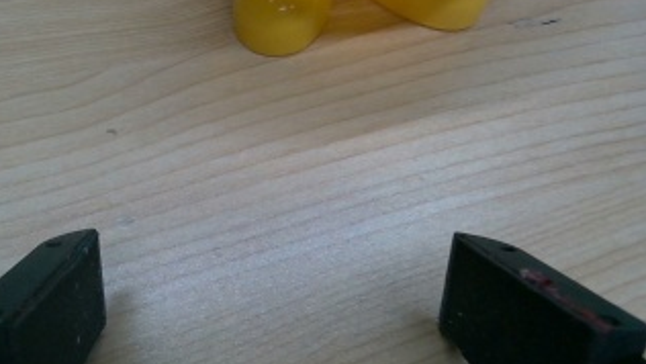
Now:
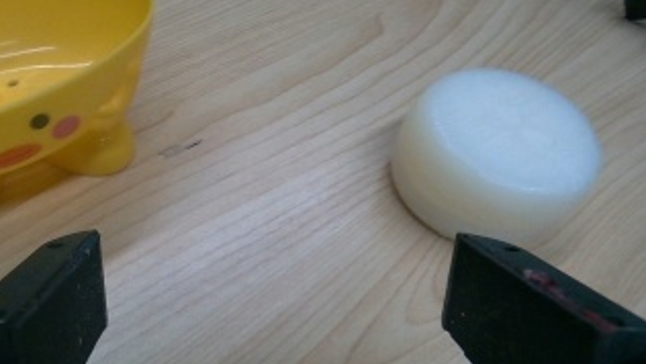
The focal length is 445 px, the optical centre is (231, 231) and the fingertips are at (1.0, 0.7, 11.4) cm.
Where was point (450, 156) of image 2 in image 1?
out of view
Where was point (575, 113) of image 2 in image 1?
out of view
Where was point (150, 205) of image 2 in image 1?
[500, 70]
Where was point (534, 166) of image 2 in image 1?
out of view
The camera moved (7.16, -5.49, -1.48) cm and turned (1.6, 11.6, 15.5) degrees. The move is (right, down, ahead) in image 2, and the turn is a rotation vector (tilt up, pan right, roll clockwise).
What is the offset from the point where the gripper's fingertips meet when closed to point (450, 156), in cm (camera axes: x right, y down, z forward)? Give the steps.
Same point in image 1: out of view, so can't triangulate
Depth ≈ 15.0 cm
Right of the camera = (x − centre x) × depth ÷ focal length = (450 − 231) × 15.0 ÷ 445 = 7.4 cm
Down from the camera = (y − centre y) × depth ÷ focal length = (156 − 231) × 15.0 ÷ 445 = -2.5 cm
From the fingertips = (right, down, depth) − fingertips = (7.4, -2.5, 15.0) − (1.0, 0.7, 11.4) = (6.4, -3.2, 3.6) cm
Would the fingertips close on that exact spot? no
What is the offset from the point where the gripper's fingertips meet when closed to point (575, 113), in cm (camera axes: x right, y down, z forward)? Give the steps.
Same point in image 1: out of view, so can't triangulate
Depth ≈ 15.8 cm
Right of the camera ≈ 12.4 cm
Down from the camera ≈ -4.2 cm
From the fingertips = (right, down, depth) − fingertips = (12.4, -4.2, 15.8) − (1.0, 0.7, 11.4) = (11.4, -4.9, 4.4) cm
Would the fingertips close on that exact spot? no
